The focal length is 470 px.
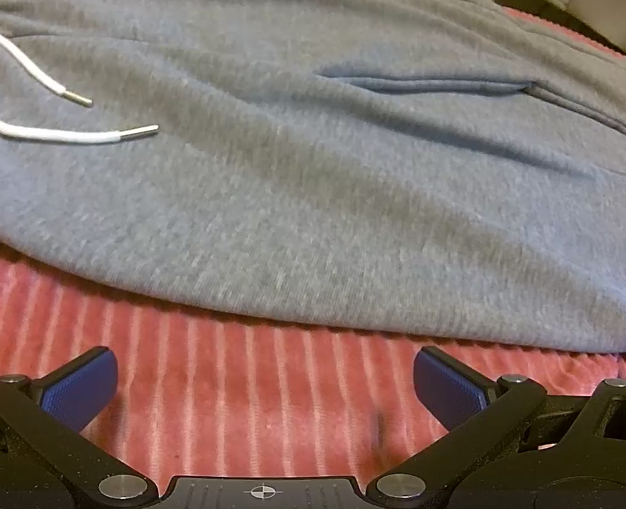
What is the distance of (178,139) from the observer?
273mm

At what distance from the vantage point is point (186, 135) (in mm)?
276

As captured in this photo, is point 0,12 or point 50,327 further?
point 0,12

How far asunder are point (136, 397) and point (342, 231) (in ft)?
0.43

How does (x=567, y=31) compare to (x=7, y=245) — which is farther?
(x=567, y=31)

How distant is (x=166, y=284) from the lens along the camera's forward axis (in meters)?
0.20

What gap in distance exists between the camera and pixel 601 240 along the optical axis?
292 millimetres

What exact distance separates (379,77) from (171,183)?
18.1cm

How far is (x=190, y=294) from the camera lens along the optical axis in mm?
203

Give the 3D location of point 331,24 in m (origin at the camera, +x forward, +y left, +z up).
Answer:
(0.391, -0.021, 0.205)

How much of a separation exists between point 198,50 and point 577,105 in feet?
1.12

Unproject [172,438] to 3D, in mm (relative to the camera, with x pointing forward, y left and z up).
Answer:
(166, 52, -71)

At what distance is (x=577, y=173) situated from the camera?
13.04 inches

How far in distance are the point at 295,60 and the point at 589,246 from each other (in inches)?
9.75

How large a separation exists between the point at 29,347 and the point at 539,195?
1.044 ft

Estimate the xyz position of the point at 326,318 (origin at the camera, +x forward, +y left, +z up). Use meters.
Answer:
(0.212, -0.006, -0.029)

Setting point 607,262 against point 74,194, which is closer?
point 74,194

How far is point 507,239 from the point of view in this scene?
260mm

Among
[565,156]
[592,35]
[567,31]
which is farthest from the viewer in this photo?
[592,35]

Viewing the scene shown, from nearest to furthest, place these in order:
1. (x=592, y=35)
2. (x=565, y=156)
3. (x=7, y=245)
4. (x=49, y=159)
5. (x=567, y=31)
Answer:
1. (x=7, y=245)
2. (x=49, y=159)
3. (x=565, y=156)
4. (x=567, y=31)
5. (x=592, y=35)

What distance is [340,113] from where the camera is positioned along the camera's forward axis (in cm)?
31.0

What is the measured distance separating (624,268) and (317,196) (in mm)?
222

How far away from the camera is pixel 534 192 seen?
0.30m
